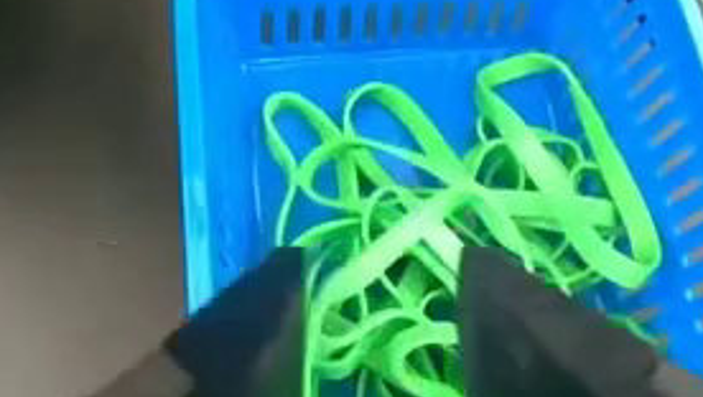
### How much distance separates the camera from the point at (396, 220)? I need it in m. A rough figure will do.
0.19 m

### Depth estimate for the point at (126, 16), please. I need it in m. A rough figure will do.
0.23 m

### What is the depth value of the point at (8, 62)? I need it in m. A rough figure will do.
0.22 m

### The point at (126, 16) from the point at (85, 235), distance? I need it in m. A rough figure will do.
0.07 m

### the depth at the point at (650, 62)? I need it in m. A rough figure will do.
0.19 m

